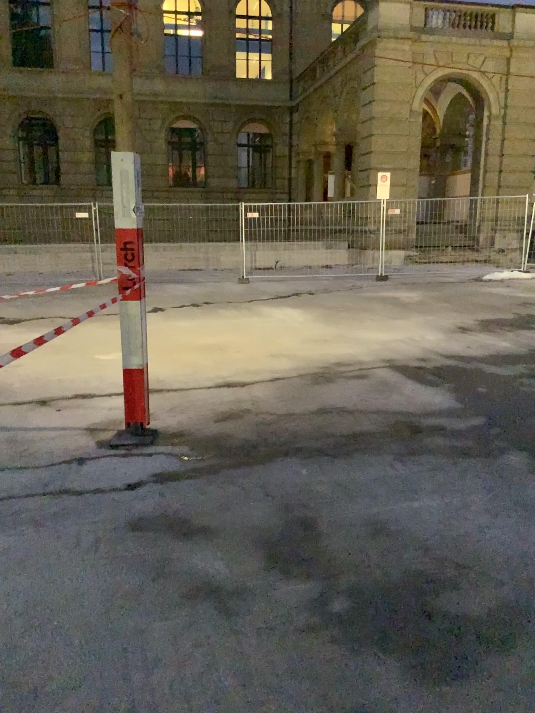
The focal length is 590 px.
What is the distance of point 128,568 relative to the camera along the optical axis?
8.87ft

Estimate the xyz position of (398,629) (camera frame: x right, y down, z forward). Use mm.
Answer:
(503, 1070, 2254)

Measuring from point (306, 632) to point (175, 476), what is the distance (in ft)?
5.35

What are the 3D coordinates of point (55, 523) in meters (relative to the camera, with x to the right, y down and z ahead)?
(-1.11, 0.92, 3.12)

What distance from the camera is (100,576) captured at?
265 centimetres

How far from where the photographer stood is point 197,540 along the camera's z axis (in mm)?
2930

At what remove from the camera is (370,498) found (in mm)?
3312

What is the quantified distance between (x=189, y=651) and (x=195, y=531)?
86cm

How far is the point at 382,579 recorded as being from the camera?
2.57 metres

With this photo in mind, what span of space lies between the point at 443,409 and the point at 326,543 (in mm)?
2254

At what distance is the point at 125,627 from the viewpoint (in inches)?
91.1

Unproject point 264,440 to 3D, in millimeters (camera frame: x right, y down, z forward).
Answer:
(-12, 659, 4266)

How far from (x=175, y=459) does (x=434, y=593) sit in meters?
1.99

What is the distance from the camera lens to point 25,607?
2449 millimetres

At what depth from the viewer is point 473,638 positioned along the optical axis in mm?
2201

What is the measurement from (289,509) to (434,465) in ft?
3.49

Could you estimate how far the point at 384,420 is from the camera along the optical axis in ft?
15.0
